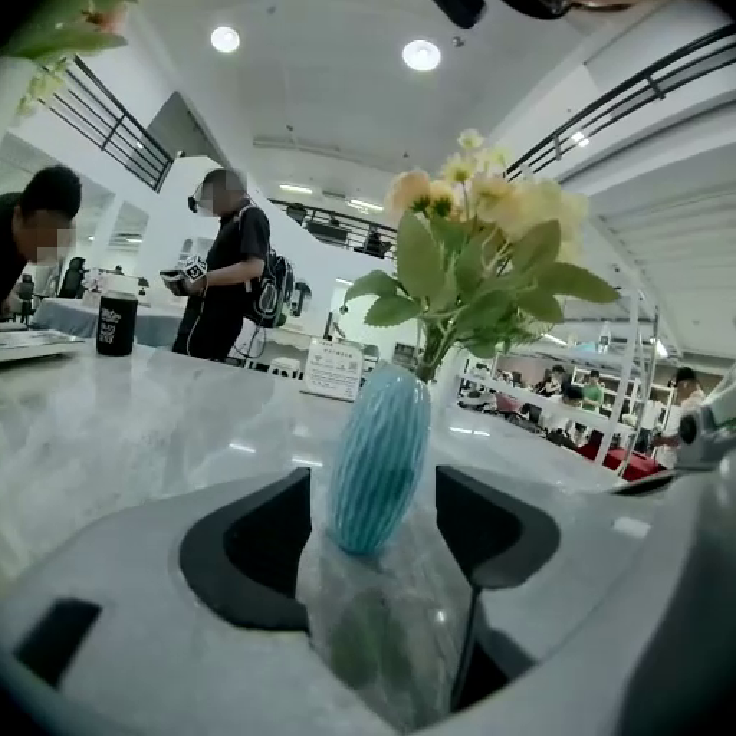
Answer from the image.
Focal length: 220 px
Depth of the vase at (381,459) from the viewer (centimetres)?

10.5 centimetres.

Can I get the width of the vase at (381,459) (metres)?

0.048 metres.

